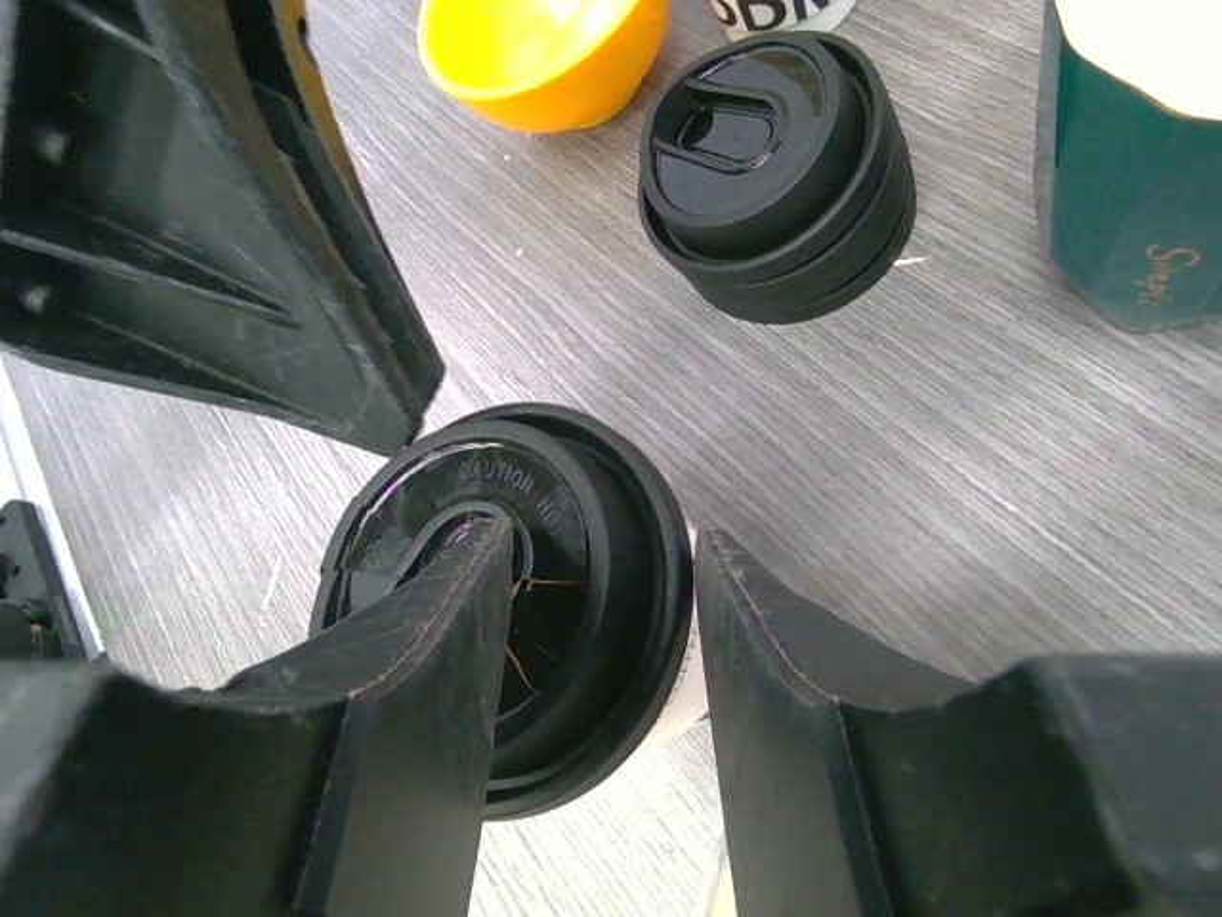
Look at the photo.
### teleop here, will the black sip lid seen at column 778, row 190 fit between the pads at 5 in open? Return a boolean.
True

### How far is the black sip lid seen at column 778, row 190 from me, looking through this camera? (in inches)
8.8

